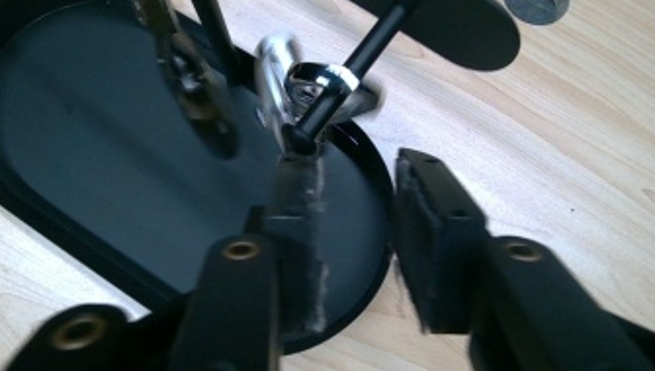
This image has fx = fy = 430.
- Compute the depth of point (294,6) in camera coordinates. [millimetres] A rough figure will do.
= 294
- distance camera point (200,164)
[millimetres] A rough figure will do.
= 272
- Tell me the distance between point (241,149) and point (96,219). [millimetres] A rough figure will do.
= 100
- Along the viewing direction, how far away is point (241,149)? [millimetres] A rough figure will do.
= 277
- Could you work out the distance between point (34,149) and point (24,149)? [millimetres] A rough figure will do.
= 6
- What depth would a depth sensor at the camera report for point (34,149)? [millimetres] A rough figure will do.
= 271
